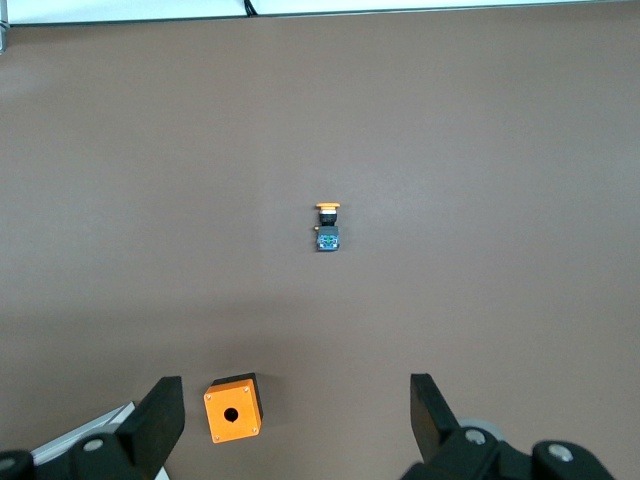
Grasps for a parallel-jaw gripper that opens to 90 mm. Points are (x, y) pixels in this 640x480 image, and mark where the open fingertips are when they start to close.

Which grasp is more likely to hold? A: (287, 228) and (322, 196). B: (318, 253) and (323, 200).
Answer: B

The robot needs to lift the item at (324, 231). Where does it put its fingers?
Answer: [[312, 227], [343, 227]]

